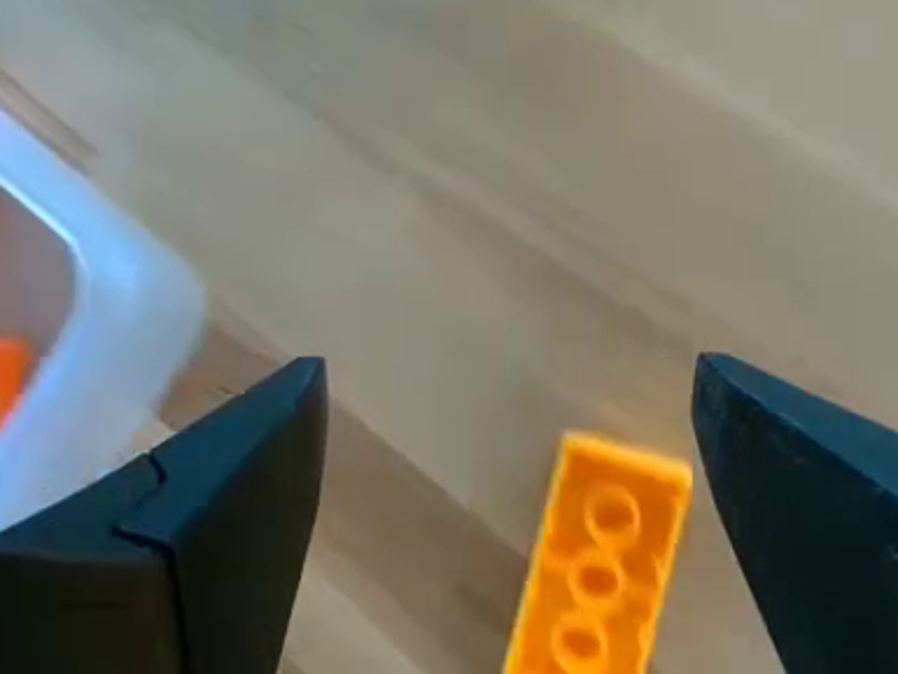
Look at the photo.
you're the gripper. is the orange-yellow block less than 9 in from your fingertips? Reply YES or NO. YES
